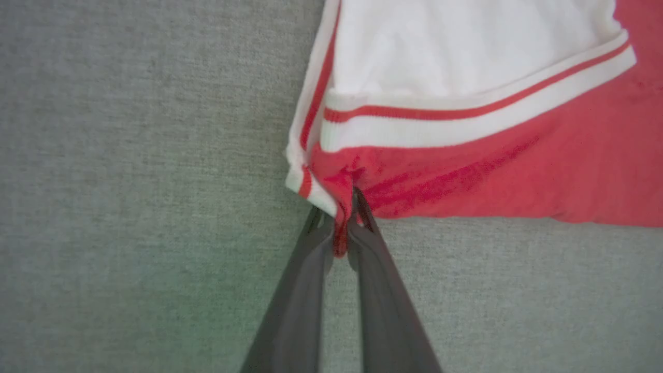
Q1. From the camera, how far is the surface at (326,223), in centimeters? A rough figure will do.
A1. roughly 8 centimeters

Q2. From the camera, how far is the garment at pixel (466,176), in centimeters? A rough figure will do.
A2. roughly 10 centimeters

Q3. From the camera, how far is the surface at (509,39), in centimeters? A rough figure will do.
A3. roughly 10 centimeters

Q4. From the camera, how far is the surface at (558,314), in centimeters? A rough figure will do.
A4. roughly 13 centimeters

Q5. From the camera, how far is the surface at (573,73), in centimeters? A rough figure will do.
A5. roughly 11 centimeters

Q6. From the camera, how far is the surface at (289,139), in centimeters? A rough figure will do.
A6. roughly 9 centimeters

